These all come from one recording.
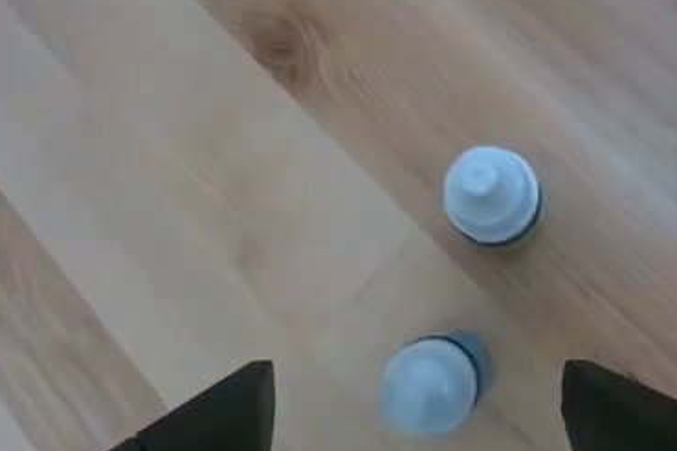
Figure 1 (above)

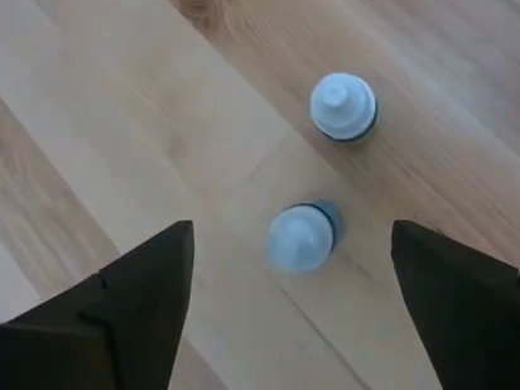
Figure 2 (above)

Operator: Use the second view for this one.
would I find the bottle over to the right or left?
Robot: right
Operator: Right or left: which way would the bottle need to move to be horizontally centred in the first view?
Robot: left
